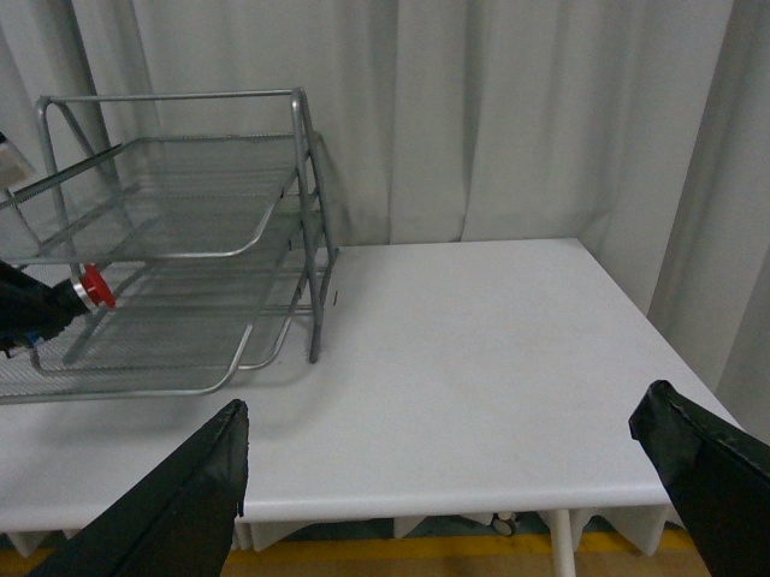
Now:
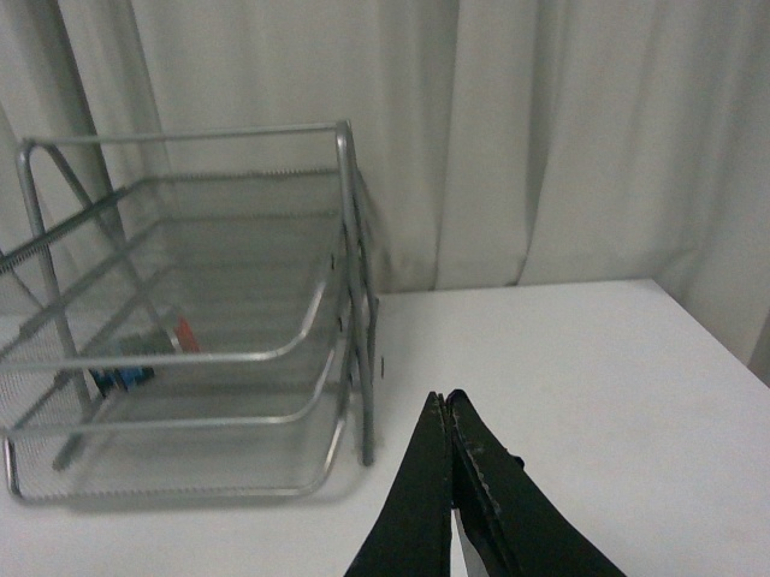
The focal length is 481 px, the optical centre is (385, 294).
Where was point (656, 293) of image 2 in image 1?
[575, 248]
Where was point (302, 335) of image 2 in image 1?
[253, 239]
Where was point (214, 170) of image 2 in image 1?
[198, 132]
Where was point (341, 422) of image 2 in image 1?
[289, 318]
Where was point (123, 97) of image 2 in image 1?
[121, 67]
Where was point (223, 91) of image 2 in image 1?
[205, 65]
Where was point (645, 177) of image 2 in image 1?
[562, 146]
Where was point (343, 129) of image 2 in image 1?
[297, 93]
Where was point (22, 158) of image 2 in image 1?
[40, 111]
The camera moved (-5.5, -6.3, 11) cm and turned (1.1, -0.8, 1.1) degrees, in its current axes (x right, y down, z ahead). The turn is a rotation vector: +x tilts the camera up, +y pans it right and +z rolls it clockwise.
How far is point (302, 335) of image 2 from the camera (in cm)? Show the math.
In image 1: (253, 239)
Lens distortion: small
With the camera's turn undone = (253, 239) rotated by (-1.1, 0.8, -1.1) degrees = (260, 251)
Parallax in y = 251 − 335 = -84 px
Pixels from centre = 251 − 294 = -43 px
Depth = (focal length × move down − pixels from centre × move ahead) / parallax = (481 × (-6.3) − (-43) × 11) / (-84) = (-3030.3 − (-473)) / (-84) = -2557.3 / (-84) = 30.4 cm
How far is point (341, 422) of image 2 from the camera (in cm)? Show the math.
In image 1: (289, 318)
Lens distortion: small
With the camera's turn undone = (289, 318) rotated by (-1.1, 0.8, -1.1) degrees = (296, 329)
Parallax in y = 329 − 422 = -93 px
Pixels from centre = 329 − 294 = 35 px
Depth = (focal length × move down − pixels from centre × move ahead) / parallax = (481 × (-6.3) − 35 × 11) / (-93) = (-3030.3 − 385) / (-93) = -3415.3 / (-93) = 36.7 cm
